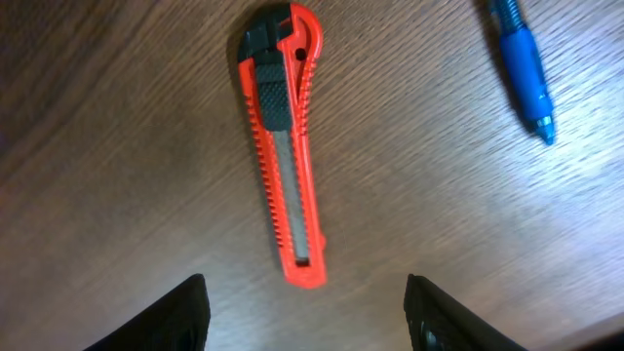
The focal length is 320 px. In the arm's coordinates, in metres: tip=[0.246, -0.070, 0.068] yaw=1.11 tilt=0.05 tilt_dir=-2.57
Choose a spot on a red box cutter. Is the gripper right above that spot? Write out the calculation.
Red box cutter: pixel (283, 40)
Spot straight below the gripper: (316, 187)
Error right in the image ≈ -0.014 m
Error up in the image ≈ 0.069 m
Image right, in the arm's axes = (cos(yaw), sin(yaw)) = (cos(1.11), sin(1.11)) = (0.445, 0.896)
Image up, in the arm's axes = (-sin(yaw), cos(yaw)) = (-0.896, 0.445)
Move = error right × image right + error up × image up = -0.014 × (0.445, 0.896) + 0.069 × (-0.896, 0.445) = (-0.068, 0.018) m
New position = tip + move = (0.246, -0.070) + (-0.068, 0.018) = (0.178, -0.052) m
Distance to move = √((-0.068)² + 0.018²) = 0.070 m
Lined up (within 0.02 m)? 0.070 ≥ 0.02, so no
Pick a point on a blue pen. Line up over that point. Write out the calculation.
Blue pen: pixel (519, 48)
Spot straight below the gripper: (316, 187)
Error right in the image ≈ 0.082 m
Error up in the image ≈ 0.068 m
Image right, in the arm's axes = (cos(yaw), sin(yaw)) = (cos(1.11), sin(1.11)) = (0.445, 0.896)
Image up, in the arm's axes = (-sin(yaw), cos(yaw)) = (-0.896, 0.445)
Move = error right × image right + error up × image up = 0.082 × (0.445, 0.896) + 0.068 × (-0.896, 0.445) = (-0.024, 0.104) m
New position = tip + move = (0.246, -0.070) + (-0.024, 0.104) = (0.222, 0.034) m
Distance to move = √((-0.024)² + 0.104²) = 0.107 m
Lined up before moving (within 0.02 m)? 0.107 ≥ 0.02, so no
